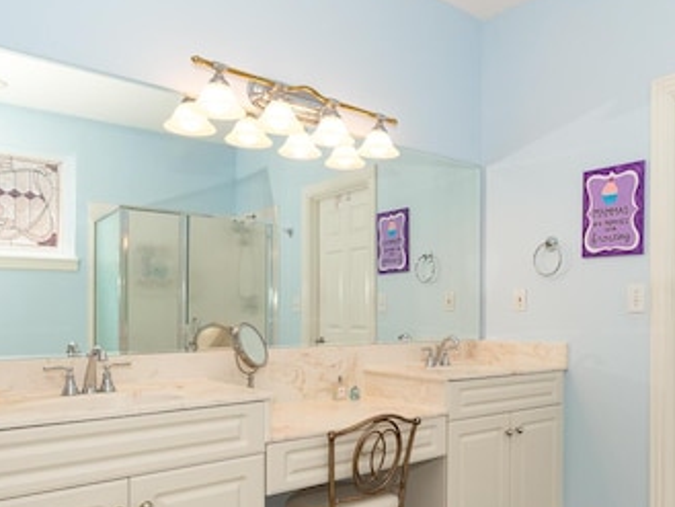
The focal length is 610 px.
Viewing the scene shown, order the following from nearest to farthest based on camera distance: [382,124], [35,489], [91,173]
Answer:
1. [35,489]
2. [91,173]
3. [382,124]

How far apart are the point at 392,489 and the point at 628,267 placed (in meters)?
1.39

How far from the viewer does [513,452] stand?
8.26 feet

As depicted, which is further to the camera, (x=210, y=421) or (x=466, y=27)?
(x=466, y=27)

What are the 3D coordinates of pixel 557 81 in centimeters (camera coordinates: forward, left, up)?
(293, -108, 84)

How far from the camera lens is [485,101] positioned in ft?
10.9

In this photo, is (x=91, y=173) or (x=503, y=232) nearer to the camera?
(x=91, y=173)

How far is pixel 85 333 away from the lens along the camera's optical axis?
85.2 inches

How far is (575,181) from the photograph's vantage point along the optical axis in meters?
2.78

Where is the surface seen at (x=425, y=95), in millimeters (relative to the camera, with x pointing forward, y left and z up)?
(3108, -461, 783)

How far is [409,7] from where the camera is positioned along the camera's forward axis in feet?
10.1

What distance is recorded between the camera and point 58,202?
2178 mm

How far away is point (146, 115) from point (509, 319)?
6.18ft

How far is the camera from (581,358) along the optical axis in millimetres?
2677

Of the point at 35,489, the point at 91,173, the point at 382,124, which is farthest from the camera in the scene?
the point at 382,124

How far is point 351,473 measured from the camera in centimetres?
209

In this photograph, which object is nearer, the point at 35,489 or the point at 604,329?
the point at 35,489

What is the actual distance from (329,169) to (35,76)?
1087mm

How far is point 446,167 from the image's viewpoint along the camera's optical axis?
3.20 meters

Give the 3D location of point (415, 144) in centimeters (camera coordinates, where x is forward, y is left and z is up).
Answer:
(304, -40, 53)

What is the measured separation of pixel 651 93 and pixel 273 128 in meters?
1.59

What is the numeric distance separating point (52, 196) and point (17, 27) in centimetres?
51

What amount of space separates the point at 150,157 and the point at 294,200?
1.88 feet
